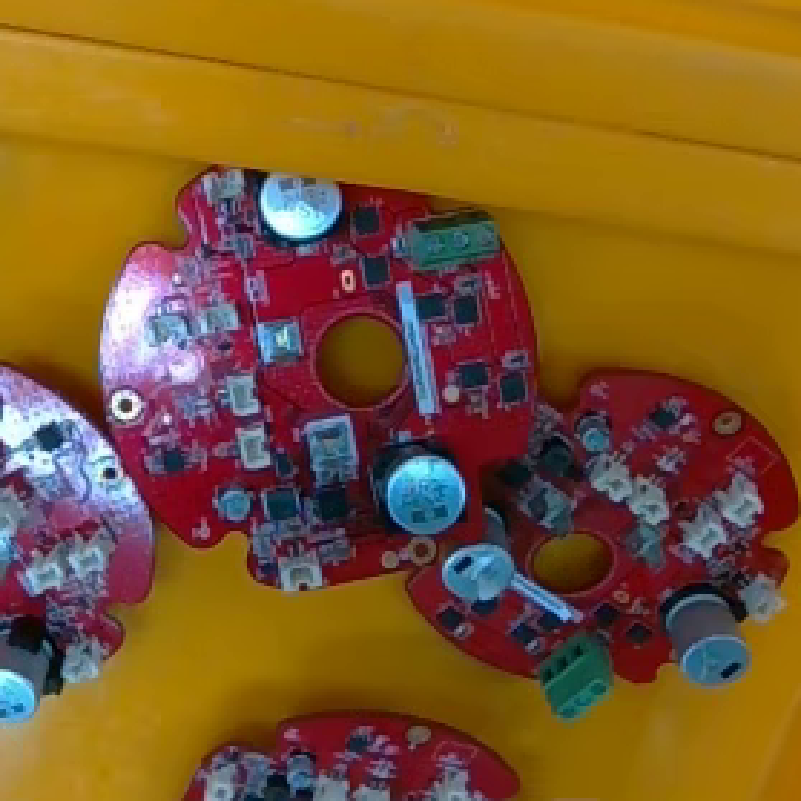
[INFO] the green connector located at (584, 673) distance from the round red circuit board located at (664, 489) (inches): 2.1
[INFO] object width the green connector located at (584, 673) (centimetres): 2.0
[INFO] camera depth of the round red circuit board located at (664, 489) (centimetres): 25.5
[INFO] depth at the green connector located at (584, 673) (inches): 10.7
